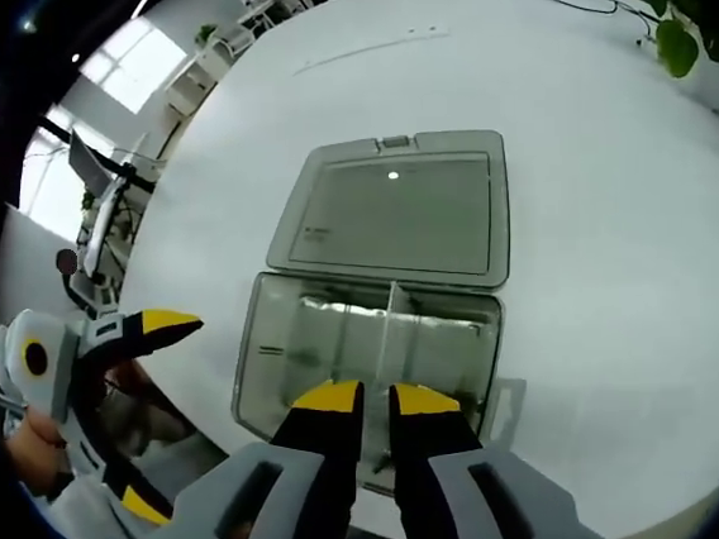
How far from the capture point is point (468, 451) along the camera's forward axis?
6.0 cm

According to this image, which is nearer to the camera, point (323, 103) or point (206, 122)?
point (323, 103)

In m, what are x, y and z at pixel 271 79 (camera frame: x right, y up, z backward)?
(-0.189, 0.388, -0.427)

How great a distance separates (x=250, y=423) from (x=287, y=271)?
0.12 metres

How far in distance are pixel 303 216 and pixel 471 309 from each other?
145mm

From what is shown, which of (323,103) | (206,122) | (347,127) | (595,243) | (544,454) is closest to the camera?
(544,454)

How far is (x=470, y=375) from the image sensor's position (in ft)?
0.48

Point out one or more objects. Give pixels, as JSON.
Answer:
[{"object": "clear plastic box", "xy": [374, 342]}]

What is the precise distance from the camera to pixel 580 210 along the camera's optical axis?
141mm

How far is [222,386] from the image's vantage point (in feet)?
0.78

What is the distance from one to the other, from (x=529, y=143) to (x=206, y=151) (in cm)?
53.8

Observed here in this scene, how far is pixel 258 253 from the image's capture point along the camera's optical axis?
0.26 metres

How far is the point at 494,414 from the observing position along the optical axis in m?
0.14

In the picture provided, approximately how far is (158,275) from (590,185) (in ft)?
1.94

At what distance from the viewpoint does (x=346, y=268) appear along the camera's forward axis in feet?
0.58

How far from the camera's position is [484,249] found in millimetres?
141

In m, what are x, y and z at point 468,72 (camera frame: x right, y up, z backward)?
(0.118, 0.220, -0.220)

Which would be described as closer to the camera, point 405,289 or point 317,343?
point 405,289
